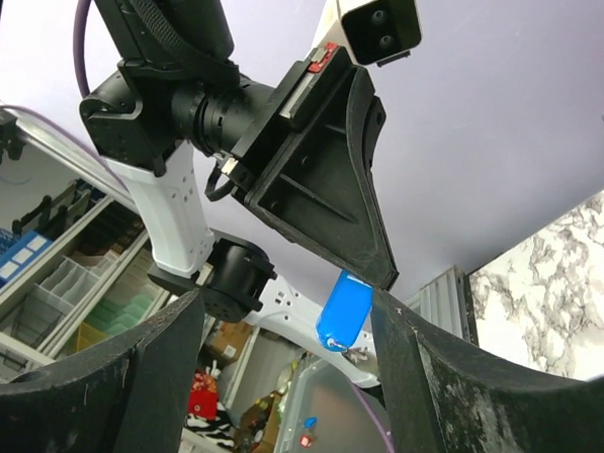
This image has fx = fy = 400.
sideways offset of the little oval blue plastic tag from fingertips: 3 cm right
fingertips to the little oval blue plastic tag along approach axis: 2 cm
